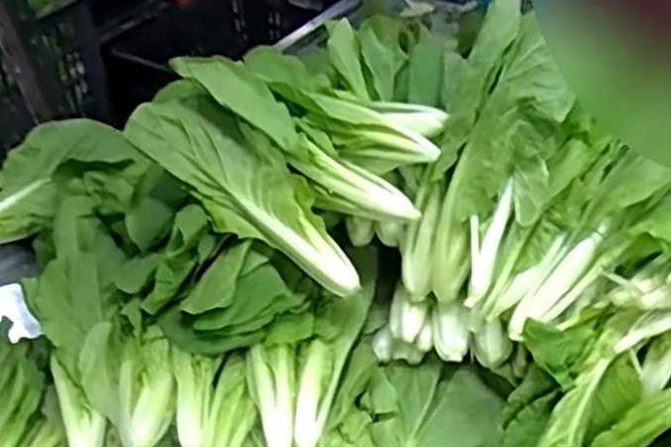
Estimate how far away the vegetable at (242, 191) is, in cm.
48.7
